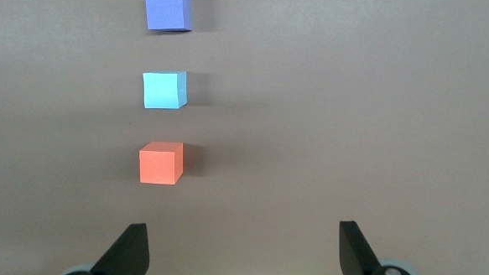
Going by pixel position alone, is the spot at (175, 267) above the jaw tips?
no
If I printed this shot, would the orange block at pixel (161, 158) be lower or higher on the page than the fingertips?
higher
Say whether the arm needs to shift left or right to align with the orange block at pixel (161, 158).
left
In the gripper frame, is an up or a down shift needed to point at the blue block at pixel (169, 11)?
up
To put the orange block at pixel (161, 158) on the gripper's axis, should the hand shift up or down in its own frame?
down
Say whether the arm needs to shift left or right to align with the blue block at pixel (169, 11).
left
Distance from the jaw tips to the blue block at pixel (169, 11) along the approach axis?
38.0 cm
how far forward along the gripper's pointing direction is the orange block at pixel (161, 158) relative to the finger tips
40.2 cm
